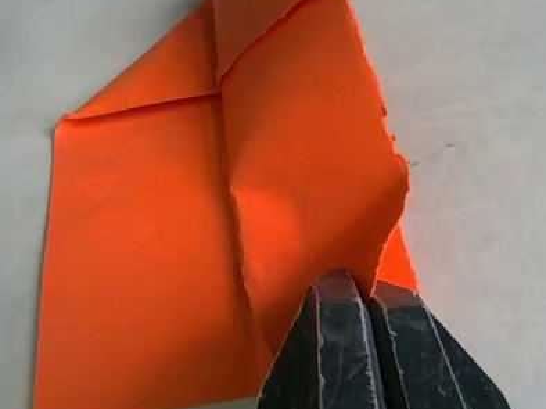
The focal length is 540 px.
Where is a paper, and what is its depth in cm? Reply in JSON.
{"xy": [233, 171], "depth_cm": 12.0}
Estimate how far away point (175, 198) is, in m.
0.117
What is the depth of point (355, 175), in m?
0.106
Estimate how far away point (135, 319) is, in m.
0.106
